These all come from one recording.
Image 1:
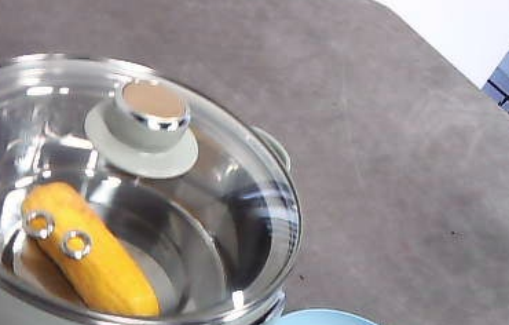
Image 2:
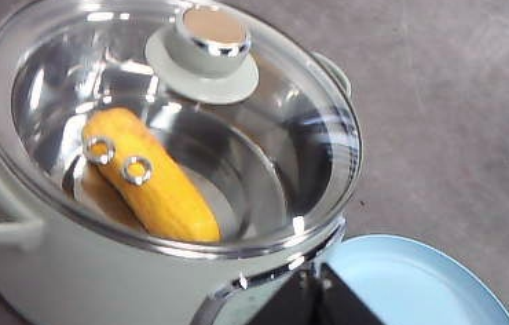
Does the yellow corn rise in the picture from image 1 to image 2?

yes

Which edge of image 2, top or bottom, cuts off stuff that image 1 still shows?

top

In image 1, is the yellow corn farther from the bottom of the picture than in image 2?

no

